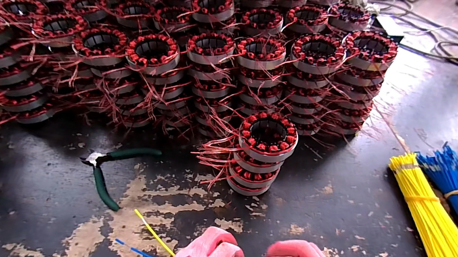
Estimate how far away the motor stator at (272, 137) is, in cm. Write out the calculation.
Edges: (238, 136), (298, 136)
Actual size ≈ 9.3 cm
Size in the image = 298 - 238 = 60 px
Focal length ≈ 210 px
Distance = focal length * actual size / size in the image = 210 * 9.3 / 60 = 32.6 cm
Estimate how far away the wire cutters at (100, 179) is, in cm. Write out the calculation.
Edges: (89, 154), (161, 154)
Actual size ≈ 14.0 cm
Size in the image = 161 - 89 = 72 px
Distance = focal length * actual size / size in the image = 210 * 14.0 / 72 = 40.8 cm
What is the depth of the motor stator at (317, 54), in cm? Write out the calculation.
Edges: (290, 54), (345, 54)
Actual size ≈ 9.7 cm
Size in the image = 345 - 290 = 55 px
Distance = focal length * actual size / size in the image = 210 * 9.7 / 55 = 37.0 cm
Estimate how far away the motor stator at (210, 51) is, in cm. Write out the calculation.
Edges: (186, 48), (234, 48)
Actual size ≈ 8.7 cm
Size in the image = 234 - 186 = 48 px
Distance = focal length * actual size / size in the image = 210 * 8.7 / 48 = 38.1 cm
